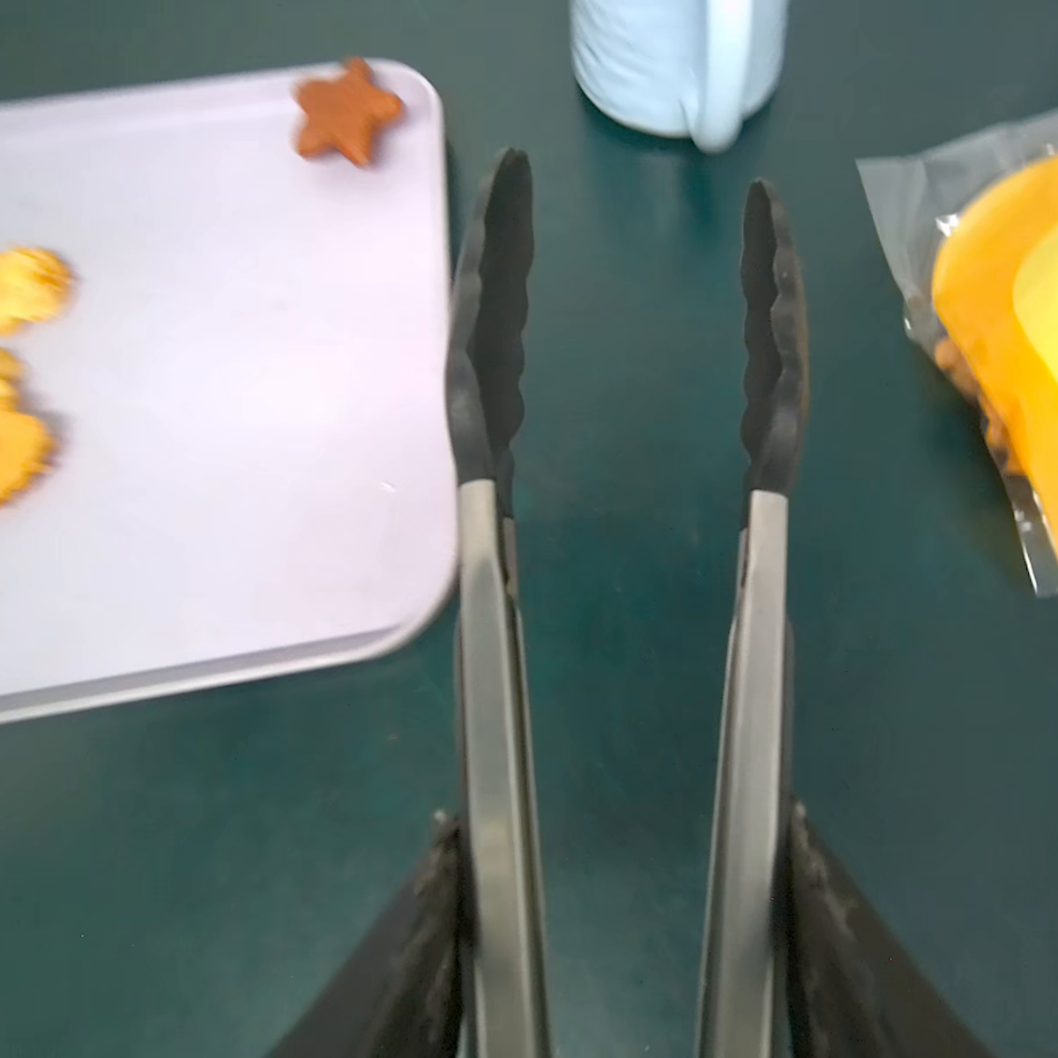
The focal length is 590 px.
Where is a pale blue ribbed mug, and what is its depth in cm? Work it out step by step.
Location: (677, 63)
Endpoints: (576, 76), (778, 76)
Size in the image = 778 - 576 = 202 px
Actual size ~ 9.6 cm
Distance = focal length * actual size / size in the image = 590 * 9.6 / 202 = 28.0 cm
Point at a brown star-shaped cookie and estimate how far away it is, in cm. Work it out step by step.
Location: (347, 108)
Endpoints: (304, 113), (402, 111)
Size in the image = sqrt((402 - 304)**2 + (113 - 111)**2) = 98 px
Actual size ~ 4.4 cm
Distance = focal length * actual size / size in the image = 590 * 4.4 / 98 = 26.5 cm
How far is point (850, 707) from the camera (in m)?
0.188
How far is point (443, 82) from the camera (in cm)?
30.8
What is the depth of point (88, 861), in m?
0.177
